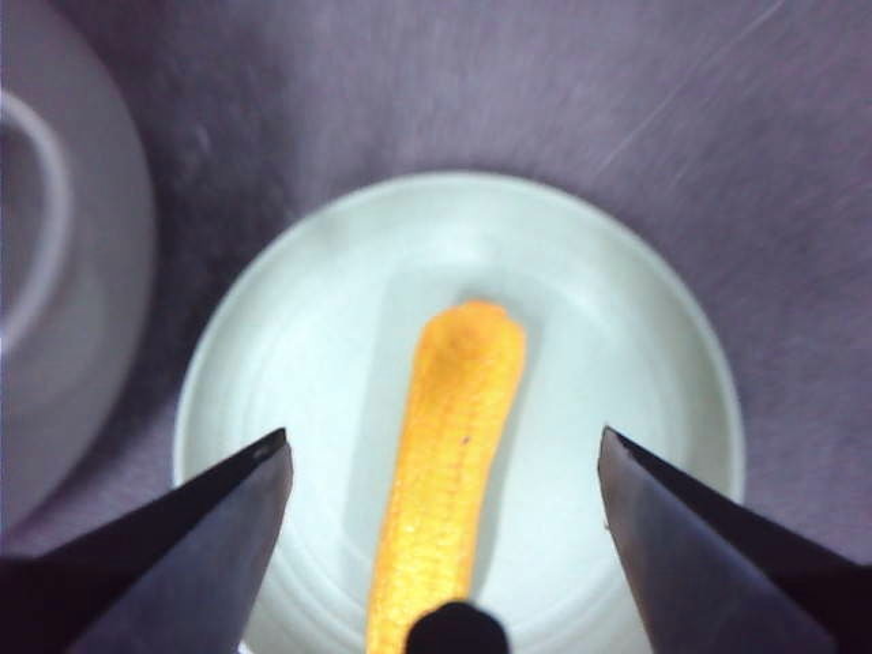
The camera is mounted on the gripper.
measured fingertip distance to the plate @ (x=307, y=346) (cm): 13
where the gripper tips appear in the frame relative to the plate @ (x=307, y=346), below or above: below
